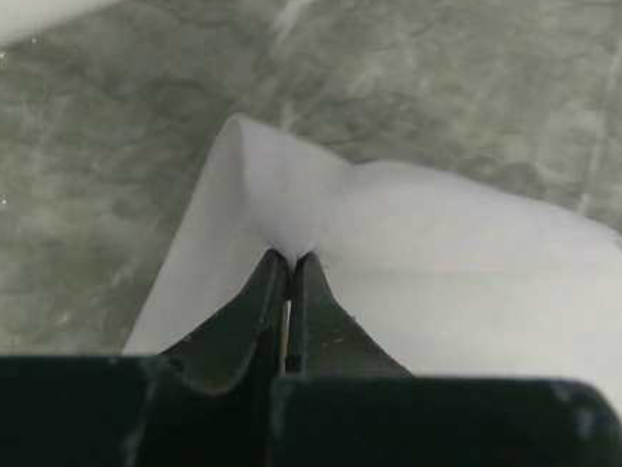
The spot at pixel <186, 45> sits 154 mm from the camera.
Between the spot at pixel <53, 130> and the spot at pixel <580, 176>, the one that comes first in depth is the spot at pixel <53, 130>.
The segment joining the spot at pixel <367, 309> and the spot at pixel <359, 211> has a length of 36 mm.
The distance separating the spot at pixel <53, 130> and the spot at pixel <186, 45> is roughly 42 mm.
In this image, the depth of the spot at pixel <359, 211> is roughly 185 mm.
From the viewpoint of this photo, the spot at pixel <367, 309> is 198 mm away.
Comparing the spot at pixel <215, 71> and the spot at pixel <280, 329>, the smaller distance from the camera belongs to the spot at pixel <280, 329>.
